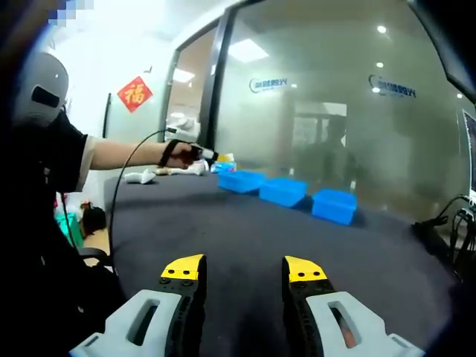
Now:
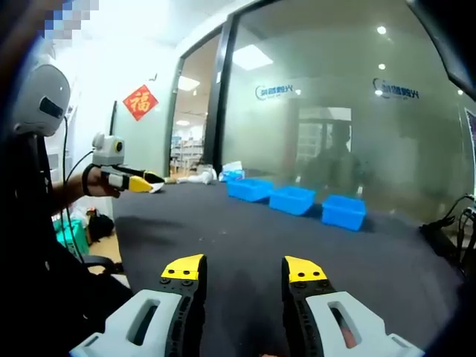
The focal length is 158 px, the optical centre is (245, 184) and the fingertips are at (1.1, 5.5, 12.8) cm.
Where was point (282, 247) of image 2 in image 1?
[275, 241]
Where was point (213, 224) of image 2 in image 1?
[204, 216]
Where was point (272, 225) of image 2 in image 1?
[262, 217]
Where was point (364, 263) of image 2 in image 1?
[355, 258]
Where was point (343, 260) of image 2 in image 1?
[334, 255]
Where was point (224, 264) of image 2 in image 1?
[219, 259]
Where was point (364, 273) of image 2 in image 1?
[355, 268]
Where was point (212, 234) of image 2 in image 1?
[203, 227]
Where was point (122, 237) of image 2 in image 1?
[113, 230]
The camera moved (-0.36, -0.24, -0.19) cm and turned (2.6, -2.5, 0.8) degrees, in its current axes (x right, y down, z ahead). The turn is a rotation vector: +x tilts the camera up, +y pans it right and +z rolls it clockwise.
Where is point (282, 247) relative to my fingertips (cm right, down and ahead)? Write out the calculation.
In image 1: (275, 241)
Lens distortion: small
With the camera's turn undone = (275, 241) rotated by (-2.6, 2.5, -0.8) degrees = (284, 249)
Disparity in x = 284 - 282 = 2 px, too small to triangulate
Depth ≈ 26.1 cm
Right of the camera ≈ 6.6 cm
Down from the camera ≈ 11.3 cm
Offset = (right, down, depth) - fingertips = (6.6, 11.3, 26.1) - (1.1, 5.5, 12.8) = (5.5, 5.8, 13.3) cm
Between the fingers? no
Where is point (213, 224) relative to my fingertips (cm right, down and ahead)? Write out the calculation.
In image 1: (204, 216)
Lens distortion: small
With the camera's turn undone = (204, 216) rotated by (-2.6, 2.5, -0.8) degrees = (211, 224)
Disparity in x = 211 - 213 = -2 px, too small to triangulate
Depth ≈ 33.7 cm
Right of the camera ≈ -6.9 cm
Down from the camera ≈ 8.9 cm
Offset = (right, down, depth) - fingertips = (-6.9, 8.9, 33.7) - (1.1, 5.5, 12.8) = (-8.0, 3.4, 20.9) cm
Between the fingers? no
